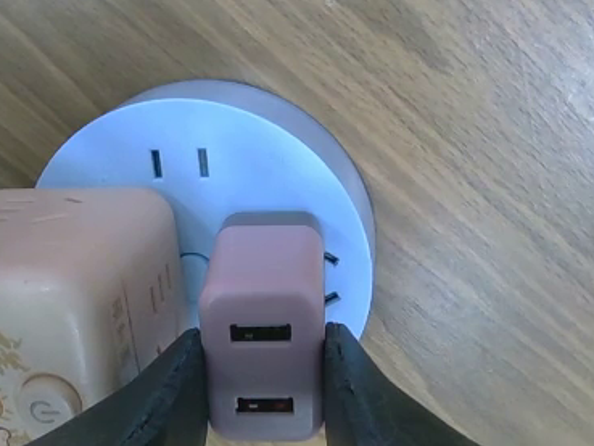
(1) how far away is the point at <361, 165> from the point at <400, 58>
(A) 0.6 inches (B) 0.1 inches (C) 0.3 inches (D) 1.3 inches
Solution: (D) 1.3 inches
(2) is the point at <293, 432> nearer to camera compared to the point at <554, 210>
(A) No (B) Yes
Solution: (B) Yes
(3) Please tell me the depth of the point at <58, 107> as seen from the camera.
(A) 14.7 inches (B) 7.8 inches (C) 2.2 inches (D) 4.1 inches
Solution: (B) 7.8 inches
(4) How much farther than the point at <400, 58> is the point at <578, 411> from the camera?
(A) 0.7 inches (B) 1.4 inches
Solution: (B) 1.4 inches
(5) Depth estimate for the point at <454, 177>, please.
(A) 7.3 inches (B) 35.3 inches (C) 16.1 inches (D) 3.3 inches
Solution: (A) 7.3 inches
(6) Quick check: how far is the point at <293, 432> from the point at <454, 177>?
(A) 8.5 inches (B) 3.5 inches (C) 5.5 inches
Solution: (B) 3.5 inches
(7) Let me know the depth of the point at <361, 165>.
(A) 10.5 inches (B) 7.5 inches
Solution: (B) 7.5 inches
